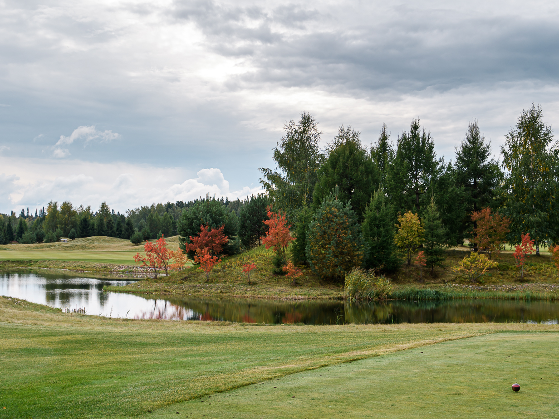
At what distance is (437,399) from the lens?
27.6ft

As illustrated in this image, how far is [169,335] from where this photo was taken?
1908 cm

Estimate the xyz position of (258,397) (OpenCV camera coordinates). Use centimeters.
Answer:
(-40, 352, 911)

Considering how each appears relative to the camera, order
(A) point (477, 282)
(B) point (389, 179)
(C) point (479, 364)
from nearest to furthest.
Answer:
(C) point (479, 364) < (A) point (477, 282) < (B) point (389, 179)

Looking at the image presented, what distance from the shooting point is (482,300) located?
124ft

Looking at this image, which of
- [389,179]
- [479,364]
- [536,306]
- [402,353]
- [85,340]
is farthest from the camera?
[389,179]

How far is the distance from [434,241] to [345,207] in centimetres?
962

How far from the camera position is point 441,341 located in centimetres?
1611

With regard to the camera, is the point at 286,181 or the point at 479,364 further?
the point at 286,181

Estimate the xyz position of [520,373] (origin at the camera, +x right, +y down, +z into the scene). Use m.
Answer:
(5.03, 3.42, 10.18)

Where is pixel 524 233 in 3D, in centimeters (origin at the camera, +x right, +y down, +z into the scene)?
(2452, 239, 4795)

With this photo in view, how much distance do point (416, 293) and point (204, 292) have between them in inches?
743

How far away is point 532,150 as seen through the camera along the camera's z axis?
50.1m

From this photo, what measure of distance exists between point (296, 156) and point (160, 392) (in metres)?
46.7

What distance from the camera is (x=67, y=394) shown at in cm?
924

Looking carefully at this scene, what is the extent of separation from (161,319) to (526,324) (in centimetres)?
1880

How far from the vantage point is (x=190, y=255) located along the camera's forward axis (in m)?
55.2

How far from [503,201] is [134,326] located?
41828 millimetres

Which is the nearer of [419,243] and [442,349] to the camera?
[442,349]

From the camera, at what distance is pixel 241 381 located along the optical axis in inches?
408

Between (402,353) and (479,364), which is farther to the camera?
(402,353)

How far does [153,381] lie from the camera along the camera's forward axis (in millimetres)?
10434

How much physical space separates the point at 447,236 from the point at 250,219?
25.6 metres
